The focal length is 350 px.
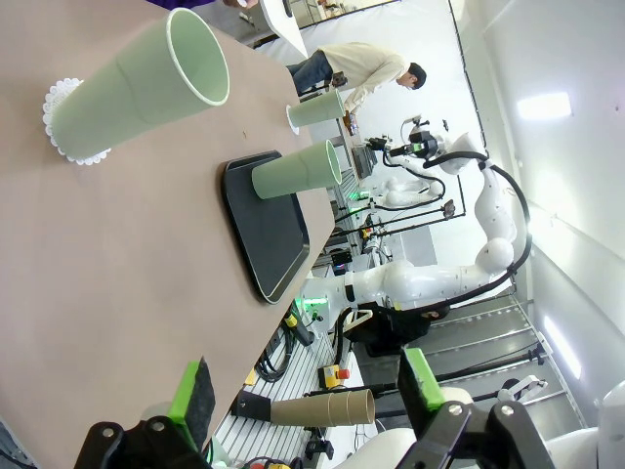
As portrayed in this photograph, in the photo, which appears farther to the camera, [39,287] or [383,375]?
[383,375]

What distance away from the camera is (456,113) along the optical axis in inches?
134.05

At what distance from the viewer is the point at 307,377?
1086mm

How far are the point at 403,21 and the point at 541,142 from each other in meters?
1.897

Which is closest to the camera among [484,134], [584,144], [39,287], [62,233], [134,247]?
[39,287]

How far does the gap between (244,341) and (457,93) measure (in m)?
3.692

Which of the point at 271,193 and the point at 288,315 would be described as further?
the point at 288,315

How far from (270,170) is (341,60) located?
7.025ft

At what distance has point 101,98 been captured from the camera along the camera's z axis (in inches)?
9.04

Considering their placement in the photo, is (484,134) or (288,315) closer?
(288,315)

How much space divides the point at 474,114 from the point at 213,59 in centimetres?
383.1

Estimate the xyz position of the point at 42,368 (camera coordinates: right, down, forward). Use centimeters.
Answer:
(-21.1, 10.2, 20.6)

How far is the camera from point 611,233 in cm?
224.6

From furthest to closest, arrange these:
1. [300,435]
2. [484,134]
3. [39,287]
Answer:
[484,134] → [300,435] → [39,287]

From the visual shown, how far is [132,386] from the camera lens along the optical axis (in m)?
0.293

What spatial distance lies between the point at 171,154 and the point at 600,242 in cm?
343.7

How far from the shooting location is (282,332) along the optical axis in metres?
0.991

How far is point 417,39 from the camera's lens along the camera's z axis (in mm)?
3139

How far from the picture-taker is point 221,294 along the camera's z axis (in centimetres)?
48.7

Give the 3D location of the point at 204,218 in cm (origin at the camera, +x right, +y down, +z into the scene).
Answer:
(-15.1, -2.9, 48.6)

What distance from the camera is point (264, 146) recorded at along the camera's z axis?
763 millimetres

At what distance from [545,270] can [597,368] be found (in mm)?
1373

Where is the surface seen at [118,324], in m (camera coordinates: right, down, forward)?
(-0.186, 0.083, 0.300)
